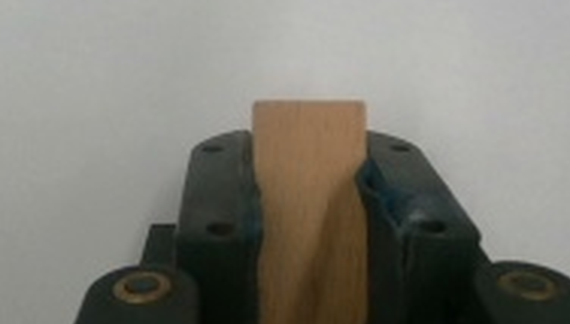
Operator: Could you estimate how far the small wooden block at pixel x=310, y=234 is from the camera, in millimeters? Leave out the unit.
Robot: 96
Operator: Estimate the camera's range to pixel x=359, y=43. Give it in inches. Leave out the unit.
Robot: 4.5
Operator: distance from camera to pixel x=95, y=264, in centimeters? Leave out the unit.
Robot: 10.5
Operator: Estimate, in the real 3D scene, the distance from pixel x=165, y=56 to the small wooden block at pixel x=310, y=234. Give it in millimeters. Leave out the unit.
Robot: 40
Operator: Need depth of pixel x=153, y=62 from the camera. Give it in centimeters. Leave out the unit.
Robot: 11.2
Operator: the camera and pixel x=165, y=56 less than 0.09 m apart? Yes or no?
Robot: No.
